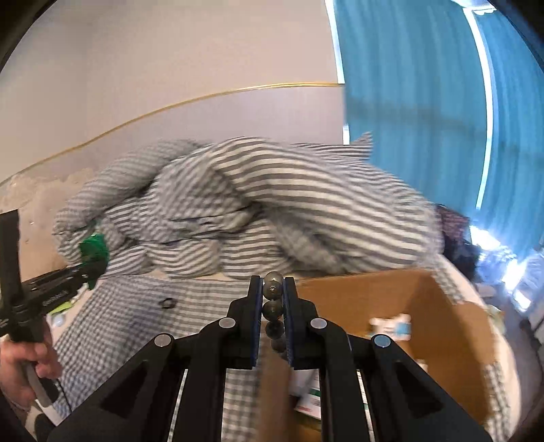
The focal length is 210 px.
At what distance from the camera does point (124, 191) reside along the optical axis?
520 millimetres

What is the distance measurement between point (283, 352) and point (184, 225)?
467 mm

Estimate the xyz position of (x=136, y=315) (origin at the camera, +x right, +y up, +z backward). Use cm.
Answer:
(-36.2, -23.1, -44.3)

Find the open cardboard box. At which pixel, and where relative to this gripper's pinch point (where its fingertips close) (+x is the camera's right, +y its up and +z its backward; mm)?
(442, 313), offset (250, -88, -85)

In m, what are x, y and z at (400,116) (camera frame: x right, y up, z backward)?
(0.902, 0.783, -1.113)

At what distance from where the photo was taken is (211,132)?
1.208m

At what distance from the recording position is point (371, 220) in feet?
0.980

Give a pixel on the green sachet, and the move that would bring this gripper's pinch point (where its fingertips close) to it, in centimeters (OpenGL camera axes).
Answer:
[94,250], offset (-21.8, 1.0, -5.9)

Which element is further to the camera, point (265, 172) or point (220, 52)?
point (220, 52)

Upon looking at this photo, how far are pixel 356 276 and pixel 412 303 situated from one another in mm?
145

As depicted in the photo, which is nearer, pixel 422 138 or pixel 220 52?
pixel 220 52

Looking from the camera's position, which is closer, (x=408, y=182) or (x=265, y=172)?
(x=265, y=172)

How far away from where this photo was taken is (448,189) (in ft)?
4.449

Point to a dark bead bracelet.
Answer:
(273, 308)

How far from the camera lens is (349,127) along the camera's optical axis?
119.1 cm

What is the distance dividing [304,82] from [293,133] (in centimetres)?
34.4

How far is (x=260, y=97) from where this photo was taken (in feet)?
3.580

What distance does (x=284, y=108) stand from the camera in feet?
3.677

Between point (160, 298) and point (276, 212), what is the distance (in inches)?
15.29

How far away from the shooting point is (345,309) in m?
0.320
